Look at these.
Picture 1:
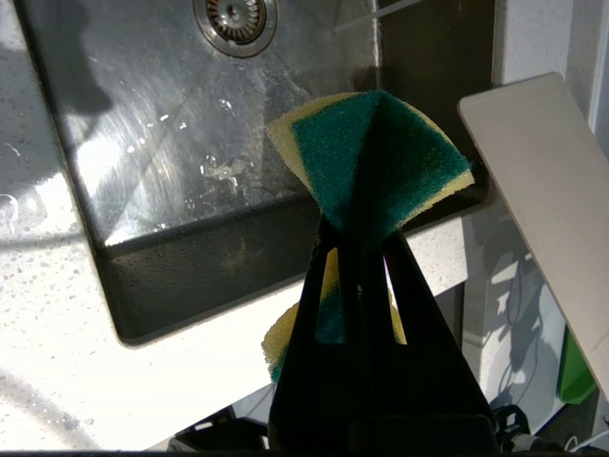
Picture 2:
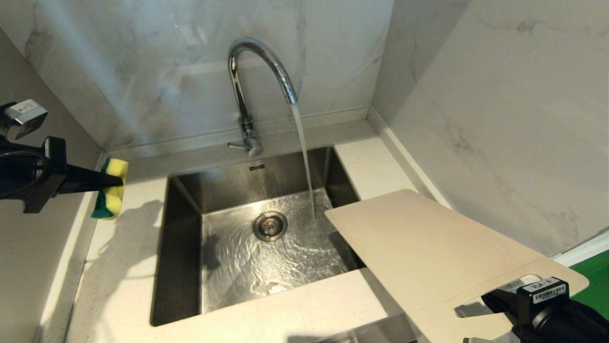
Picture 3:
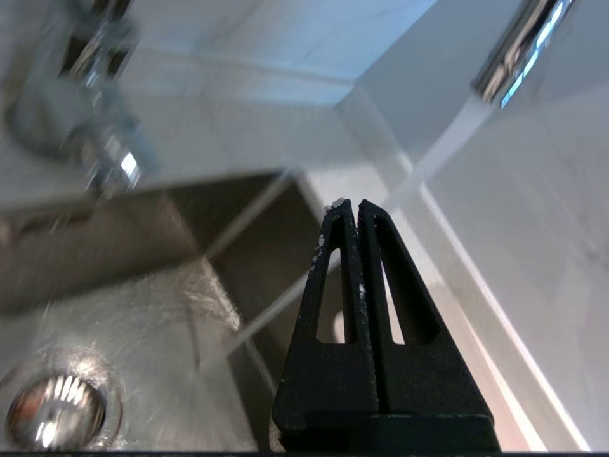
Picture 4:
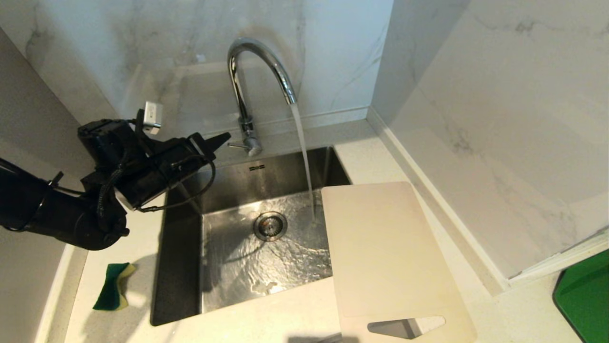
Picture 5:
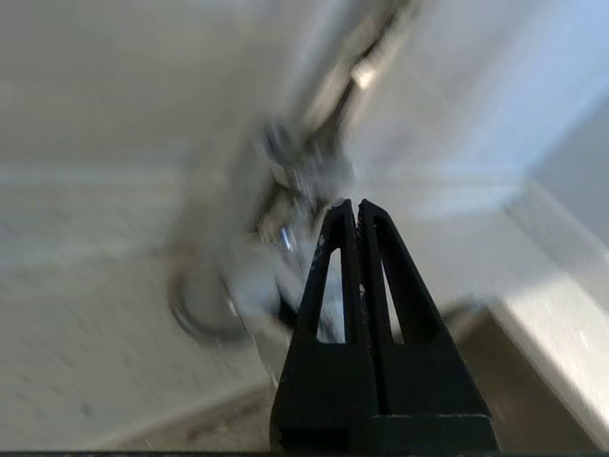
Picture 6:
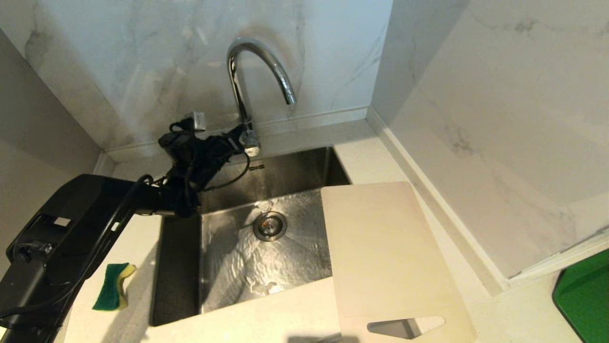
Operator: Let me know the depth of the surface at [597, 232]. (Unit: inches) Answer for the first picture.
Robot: 18.7
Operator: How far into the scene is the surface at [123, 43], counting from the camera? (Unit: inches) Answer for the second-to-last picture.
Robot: 7.8
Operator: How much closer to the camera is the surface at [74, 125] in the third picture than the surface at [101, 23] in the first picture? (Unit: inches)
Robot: 8.5
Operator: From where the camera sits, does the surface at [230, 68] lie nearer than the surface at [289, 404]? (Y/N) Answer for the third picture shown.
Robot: N.
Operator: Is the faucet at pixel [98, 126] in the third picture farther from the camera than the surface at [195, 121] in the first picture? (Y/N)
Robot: N.
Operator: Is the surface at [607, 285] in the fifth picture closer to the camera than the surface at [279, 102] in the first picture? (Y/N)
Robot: Y.
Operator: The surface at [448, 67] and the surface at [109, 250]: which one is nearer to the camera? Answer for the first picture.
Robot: surface at [109, 250]
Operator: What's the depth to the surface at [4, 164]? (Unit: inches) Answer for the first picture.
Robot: 10.2
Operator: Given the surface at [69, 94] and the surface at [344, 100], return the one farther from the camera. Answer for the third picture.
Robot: surface at [344, 100]
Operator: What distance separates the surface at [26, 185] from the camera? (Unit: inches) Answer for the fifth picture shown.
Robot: 8.7
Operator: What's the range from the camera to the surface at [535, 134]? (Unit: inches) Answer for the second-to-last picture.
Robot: 17.8
